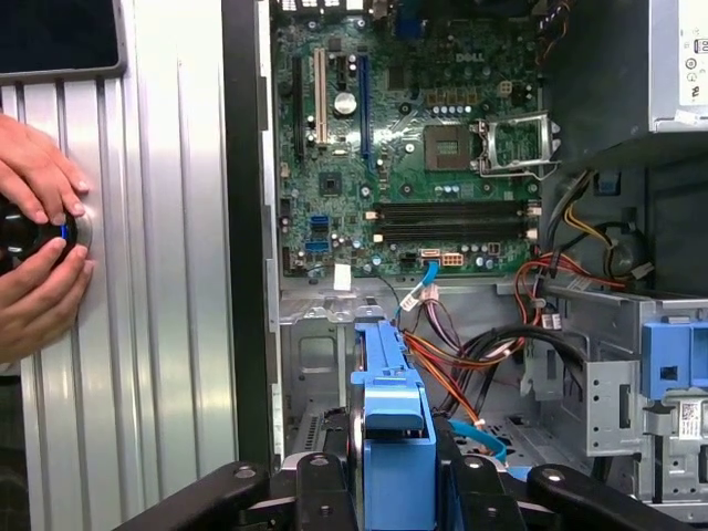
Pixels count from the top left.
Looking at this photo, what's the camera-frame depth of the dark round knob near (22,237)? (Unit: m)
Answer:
Close to 0.382 meters.
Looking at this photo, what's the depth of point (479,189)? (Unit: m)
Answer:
Close to 0.410 meters.
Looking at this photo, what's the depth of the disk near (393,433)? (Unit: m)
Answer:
Close to 0.129 meters.
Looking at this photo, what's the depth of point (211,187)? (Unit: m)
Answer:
Close to 0.428 meters.
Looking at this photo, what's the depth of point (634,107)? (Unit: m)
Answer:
Close to 0.281 meters.
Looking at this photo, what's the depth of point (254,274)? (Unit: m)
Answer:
Close to 0.258 meters.
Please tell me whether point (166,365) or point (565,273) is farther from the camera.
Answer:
Point (166,365), I'd say.
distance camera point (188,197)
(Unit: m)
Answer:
Somewhere near 0.427 meters.
